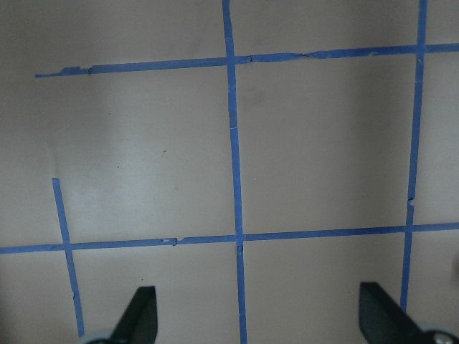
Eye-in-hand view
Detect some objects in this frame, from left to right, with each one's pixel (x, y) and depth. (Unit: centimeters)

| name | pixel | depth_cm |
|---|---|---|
| blue tape | [29, 249] | 47.8 |
| blue tape | [148, 66] | 42.2 |
| blue tape | [231, 59] | 42.0 |
| blue tape | [335, 54] | 41.8 |
| blue tape | [421, 59] | 41.9 |
| blue tape | [430, 228] | 46.9 |
| blue tape | [447, 48] | 41.6 |

